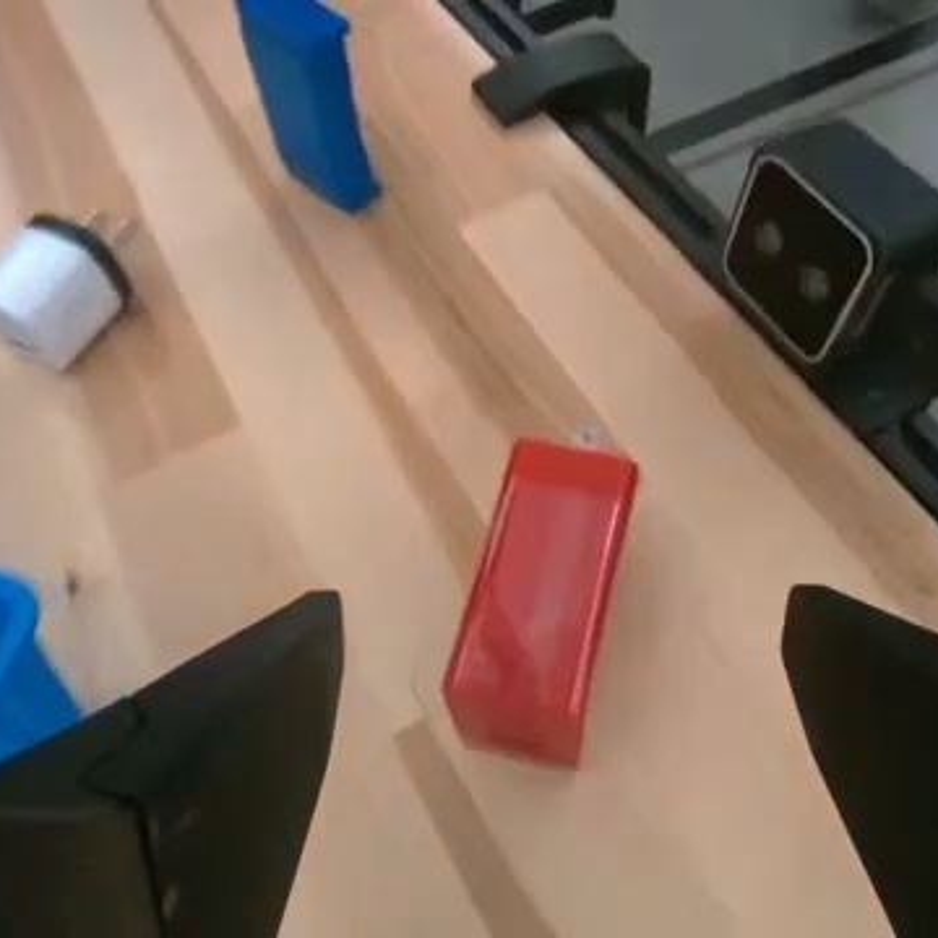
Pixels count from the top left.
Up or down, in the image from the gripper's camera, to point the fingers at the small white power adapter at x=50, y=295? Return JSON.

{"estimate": "up"}

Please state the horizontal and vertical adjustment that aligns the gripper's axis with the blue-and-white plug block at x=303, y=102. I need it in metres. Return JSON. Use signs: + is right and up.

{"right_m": -0.069, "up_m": 0.075}

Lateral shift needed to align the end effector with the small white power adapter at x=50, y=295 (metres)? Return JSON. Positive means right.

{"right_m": -0.137}

